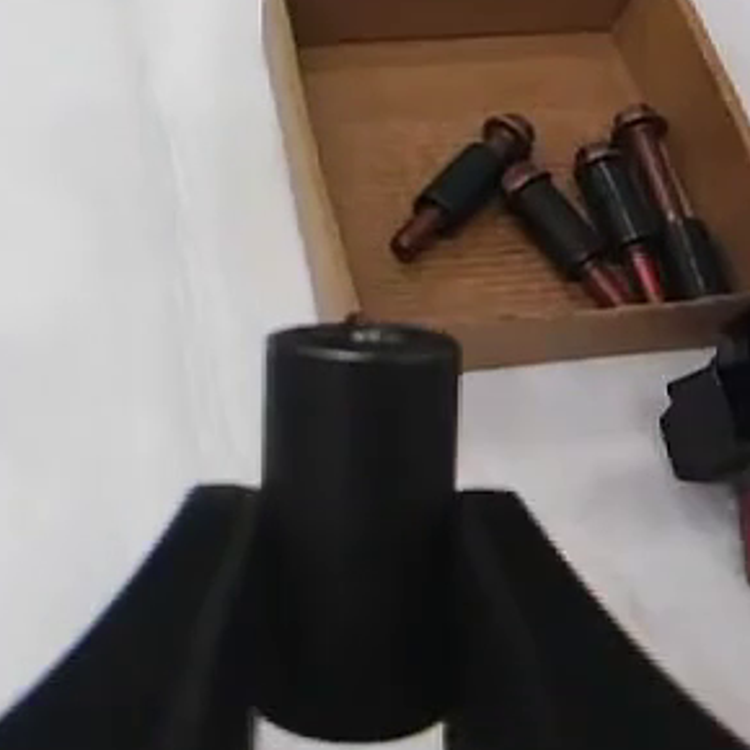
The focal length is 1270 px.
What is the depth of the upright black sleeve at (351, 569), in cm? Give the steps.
Physical span ≈ 3.6 cm
Opposite edges: (350, 741), (354, 322)
Span in the image = √((354 − 350)² + (741 − 322)²) = 419 px
Distance = focal length × physical span / span in the image = 1270 × 3.6 / 419 = 10.9 cm
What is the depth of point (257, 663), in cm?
11.0
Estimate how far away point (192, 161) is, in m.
0.449
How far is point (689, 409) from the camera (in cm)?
38.0
